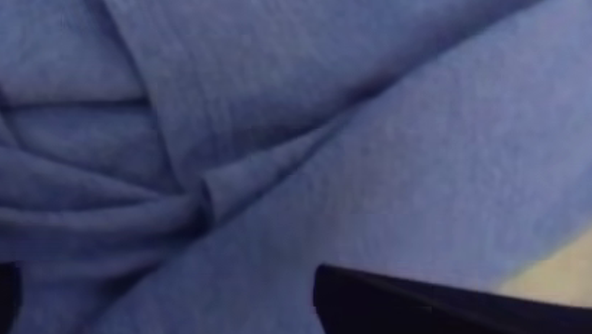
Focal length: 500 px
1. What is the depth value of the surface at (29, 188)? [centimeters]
10.8
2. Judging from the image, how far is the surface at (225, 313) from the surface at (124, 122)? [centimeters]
5.8
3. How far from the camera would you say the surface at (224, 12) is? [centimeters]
13.0
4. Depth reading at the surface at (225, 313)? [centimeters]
13.0
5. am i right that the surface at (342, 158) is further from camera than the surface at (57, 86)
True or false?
True.
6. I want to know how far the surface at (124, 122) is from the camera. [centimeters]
12.0
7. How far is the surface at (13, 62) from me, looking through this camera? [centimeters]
10.3
